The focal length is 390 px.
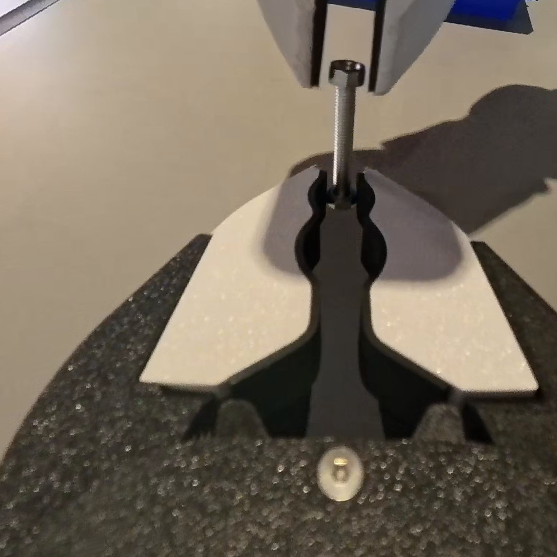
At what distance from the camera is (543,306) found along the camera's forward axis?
0.073 meters

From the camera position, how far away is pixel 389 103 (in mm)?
292

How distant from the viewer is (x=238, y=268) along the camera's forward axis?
0.291ft

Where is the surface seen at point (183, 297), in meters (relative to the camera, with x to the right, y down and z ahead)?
(-0.018, 0.003, 0.084)

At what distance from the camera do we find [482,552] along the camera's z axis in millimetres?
47

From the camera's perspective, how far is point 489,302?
0.075 meters

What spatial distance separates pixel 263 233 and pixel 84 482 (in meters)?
0.055

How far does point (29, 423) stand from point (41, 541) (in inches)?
0.78

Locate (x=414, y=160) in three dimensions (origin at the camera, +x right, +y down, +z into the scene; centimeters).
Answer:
(9.7, -8.4, 25.8)

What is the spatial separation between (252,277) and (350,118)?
56 mm

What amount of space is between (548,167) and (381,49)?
235mm

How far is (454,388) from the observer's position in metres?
0.064

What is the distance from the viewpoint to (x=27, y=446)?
67 mm

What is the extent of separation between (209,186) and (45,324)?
110 mm

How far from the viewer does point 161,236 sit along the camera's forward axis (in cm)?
24.0

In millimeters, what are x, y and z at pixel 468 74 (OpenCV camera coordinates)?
(174, -187, 309)

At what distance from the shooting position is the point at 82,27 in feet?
1.210
